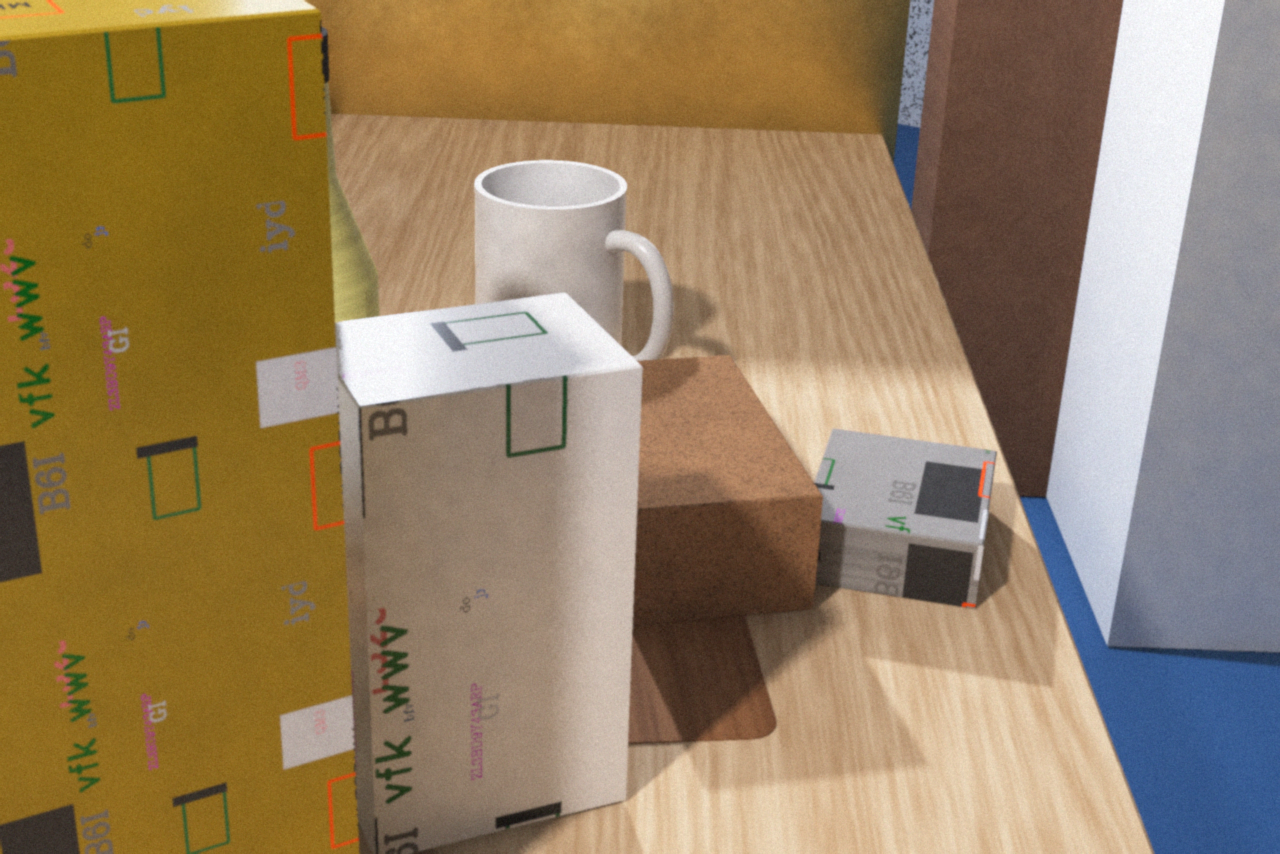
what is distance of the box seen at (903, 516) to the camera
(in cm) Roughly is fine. roughly 73 cm
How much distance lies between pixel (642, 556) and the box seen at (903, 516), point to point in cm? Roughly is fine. roughly 12 cm
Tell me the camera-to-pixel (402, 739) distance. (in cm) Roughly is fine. roughly 56 cm
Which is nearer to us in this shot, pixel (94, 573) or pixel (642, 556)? pixel (94, 573)
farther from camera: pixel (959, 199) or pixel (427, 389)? pixel (959, 199)
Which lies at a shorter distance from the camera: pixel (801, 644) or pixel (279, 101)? pixel (279, 101)
